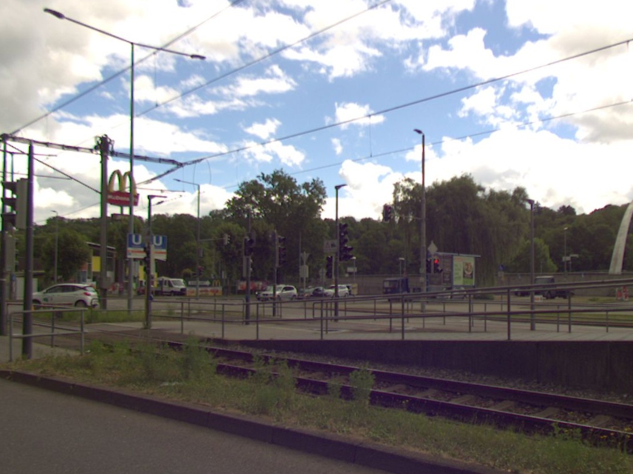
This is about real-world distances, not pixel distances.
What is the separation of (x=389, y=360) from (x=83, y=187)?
67.2 ft

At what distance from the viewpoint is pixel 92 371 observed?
32.3 ft

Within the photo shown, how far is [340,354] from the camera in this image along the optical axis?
41.9ft

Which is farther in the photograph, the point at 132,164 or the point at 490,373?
the point at 132,164

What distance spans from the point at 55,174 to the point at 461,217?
4698 centimetres

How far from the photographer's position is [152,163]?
29.8 m

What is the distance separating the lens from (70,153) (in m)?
27.8

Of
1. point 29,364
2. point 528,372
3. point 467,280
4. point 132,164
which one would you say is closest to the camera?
point 528,372

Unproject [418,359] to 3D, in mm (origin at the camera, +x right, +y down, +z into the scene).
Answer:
(1948, 2249, 11248)

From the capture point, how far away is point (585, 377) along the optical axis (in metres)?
8.79

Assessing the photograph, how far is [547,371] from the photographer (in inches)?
367

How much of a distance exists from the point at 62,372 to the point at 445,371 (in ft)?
20.7

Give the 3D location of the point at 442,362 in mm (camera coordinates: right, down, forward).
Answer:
(2324, 2249, 10849)

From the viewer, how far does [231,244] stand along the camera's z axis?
235ft

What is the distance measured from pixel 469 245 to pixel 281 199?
88.9ft

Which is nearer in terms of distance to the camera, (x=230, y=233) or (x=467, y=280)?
(x=467, y=280)

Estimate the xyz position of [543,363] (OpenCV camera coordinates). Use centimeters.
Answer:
(365, 198, 935)

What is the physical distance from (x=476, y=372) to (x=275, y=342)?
6.35m

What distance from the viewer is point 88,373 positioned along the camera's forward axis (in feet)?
32.0

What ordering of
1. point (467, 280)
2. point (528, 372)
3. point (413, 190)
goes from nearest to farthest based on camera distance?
point (528, 372) → point (467, 280) → point (413, 190)

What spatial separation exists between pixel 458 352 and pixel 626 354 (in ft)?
9.68

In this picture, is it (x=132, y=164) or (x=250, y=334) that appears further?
(x=132, y=164)

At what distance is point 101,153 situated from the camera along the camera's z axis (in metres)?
28.5
